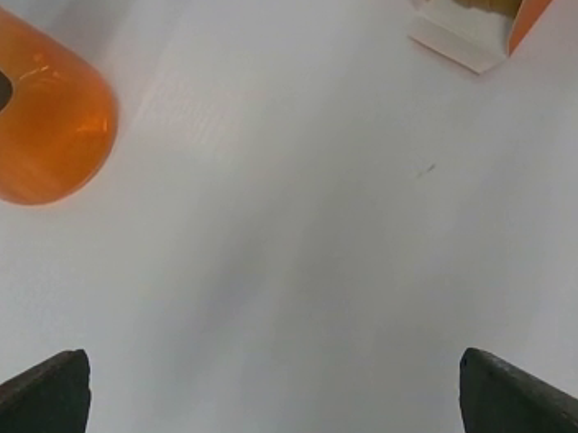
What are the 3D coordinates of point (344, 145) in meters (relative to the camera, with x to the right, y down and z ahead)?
(0.028, -0.035, 0.332)

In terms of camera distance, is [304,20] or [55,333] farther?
[304,20]

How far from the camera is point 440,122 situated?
0.326 m

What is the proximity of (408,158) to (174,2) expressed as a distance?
0.166 meters

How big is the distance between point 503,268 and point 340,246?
0.076 meters

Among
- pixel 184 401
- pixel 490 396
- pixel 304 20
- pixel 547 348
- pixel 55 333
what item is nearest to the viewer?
pixel 490 396

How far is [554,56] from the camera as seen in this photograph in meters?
0.324

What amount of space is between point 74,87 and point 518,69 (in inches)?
8.65

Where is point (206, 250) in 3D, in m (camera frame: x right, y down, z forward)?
(-0.042, 0.018, 0.329)

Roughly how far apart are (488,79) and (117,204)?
20.1cm

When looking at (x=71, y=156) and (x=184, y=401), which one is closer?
(x=184, y=401)

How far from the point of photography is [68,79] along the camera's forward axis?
1.063ft

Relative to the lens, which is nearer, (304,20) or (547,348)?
(547,348)

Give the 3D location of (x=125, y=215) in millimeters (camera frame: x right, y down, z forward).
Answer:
(-87, 0, 344)

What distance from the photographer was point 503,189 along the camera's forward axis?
308 mm

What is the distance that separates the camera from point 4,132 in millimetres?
299

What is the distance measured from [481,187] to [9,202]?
251 millimetres

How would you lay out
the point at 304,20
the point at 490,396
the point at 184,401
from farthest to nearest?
the point at 304,20 → the point at 184,401 → the point at 490,396

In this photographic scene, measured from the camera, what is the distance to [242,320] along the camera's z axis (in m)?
0.313

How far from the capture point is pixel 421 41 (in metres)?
0.340

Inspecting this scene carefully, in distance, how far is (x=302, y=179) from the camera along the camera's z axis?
330mm

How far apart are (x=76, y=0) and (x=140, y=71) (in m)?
0.069

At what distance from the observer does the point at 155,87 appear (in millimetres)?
365
